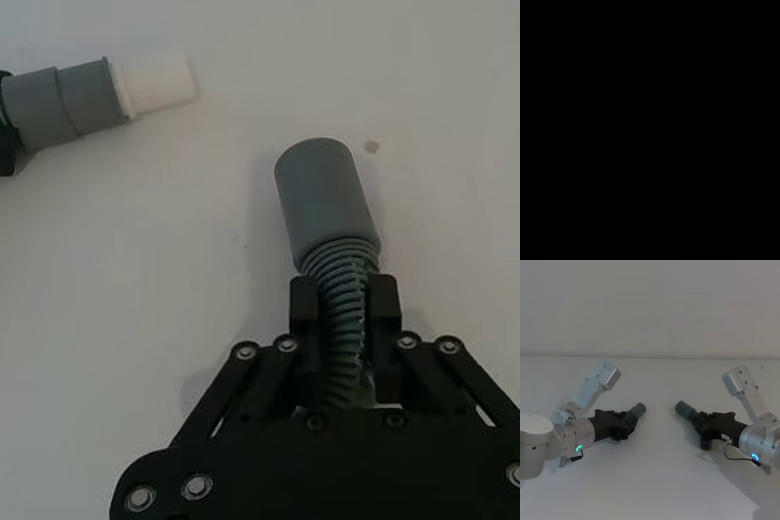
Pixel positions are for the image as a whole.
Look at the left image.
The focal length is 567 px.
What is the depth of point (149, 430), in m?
0.15
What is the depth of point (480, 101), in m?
0.20
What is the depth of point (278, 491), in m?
0.10
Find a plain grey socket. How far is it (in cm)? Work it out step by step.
Location: (326, 203)
Endpoints: (282, 212), (361, 188)
Size in pixels = sqrt((361 - 282)**2 + (212 - 188)**2) = 83 px
True size ~ 2.5 cm
Distance from the camera = focal length * true size / size in pixels = 567 * 2.5 / 83 = 17.1 cm
